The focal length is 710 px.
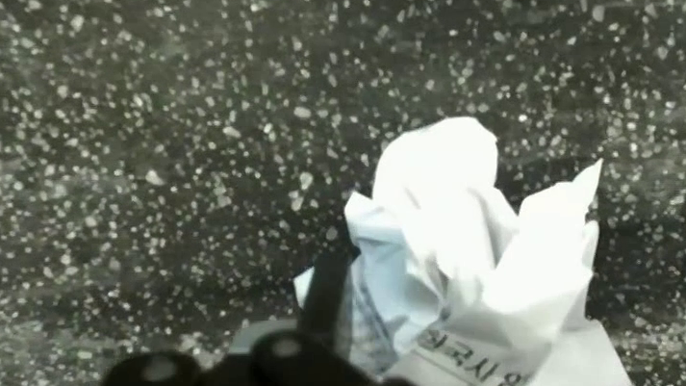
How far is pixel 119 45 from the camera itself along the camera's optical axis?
176mm

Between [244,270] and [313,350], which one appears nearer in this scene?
[313,350]

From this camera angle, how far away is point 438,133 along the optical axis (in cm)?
16.1

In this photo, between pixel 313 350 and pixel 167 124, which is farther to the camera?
pixel 167 124

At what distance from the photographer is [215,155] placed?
18.6 centimetres

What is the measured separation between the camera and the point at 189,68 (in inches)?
6.95

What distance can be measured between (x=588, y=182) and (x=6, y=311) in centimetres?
16.7

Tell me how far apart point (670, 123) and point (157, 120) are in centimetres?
12.9

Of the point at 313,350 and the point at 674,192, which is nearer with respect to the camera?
the point at 313,350

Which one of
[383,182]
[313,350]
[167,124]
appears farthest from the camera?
[167,124]

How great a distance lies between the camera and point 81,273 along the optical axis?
206 millimetres

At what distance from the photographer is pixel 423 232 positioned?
15.0cm

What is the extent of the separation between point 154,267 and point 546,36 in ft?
0.402

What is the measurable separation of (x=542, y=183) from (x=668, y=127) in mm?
34

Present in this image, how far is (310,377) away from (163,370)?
22mm

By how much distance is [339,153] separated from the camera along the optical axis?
0.183 m

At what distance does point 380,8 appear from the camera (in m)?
0.165

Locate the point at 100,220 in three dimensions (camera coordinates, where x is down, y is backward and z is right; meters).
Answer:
(0.007, -0.198, -0.065)

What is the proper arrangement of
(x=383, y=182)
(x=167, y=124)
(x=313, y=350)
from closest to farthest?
(x=313, y=350) < (x=383, y=182) < (x=167, y=124)

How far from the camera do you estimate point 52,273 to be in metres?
0.207

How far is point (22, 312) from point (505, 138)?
0.480 ft

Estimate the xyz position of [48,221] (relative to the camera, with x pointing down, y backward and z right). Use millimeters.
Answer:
(8, -200, -79)

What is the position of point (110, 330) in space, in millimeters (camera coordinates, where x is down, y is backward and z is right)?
(40, -214, -67)
